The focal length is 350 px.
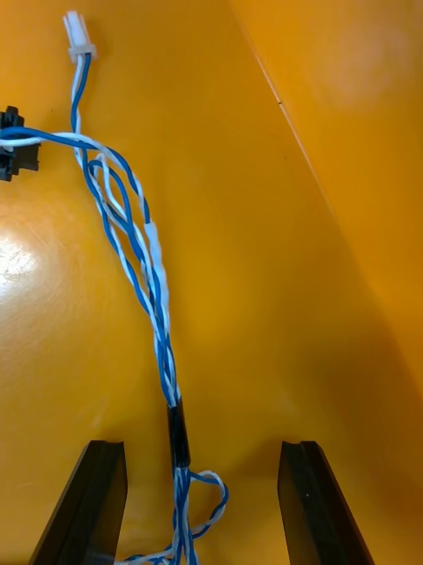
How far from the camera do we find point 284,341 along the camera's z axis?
3.86 inches

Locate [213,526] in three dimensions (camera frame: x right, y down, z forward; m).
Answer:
(0.003, 0.078, 0.109)

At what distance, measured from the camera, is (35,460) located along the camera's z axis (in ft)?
0.334

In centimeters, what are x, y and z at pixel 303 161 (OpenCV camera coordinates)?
(2.5, -3.1, 8.9)

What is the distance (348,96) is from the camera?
0.067 metres

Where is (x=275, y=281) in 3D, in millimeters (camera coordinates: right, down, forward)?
(19, 0, 95)

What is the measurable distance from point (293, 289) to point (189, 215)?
3.4 centimetres

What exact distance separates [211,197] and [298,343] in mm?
47

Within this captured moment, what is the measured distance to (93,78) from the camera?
83 millimetres

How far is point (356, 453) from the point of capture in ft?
0.351

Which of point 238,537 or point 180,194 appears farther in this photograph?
point 238,537

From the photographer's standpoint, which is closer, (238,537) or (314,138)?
(314,138)

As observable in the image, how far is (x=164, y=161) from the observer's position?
3.43 inches

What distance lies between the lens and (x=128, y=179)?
0.086 meters

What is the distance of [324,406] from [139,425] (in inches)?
2.16

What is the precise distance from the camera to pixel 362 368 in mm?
101

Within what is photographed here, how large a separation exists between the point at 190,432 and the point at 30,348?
5.1 centimetres

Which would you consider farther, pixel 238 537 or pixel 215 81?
pixel 238 537

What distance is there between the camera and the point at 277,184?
90mm

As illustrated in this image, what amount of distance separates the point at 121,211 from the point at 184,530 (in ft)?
0.311

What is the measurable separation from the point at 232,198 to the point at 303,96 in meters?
0.028
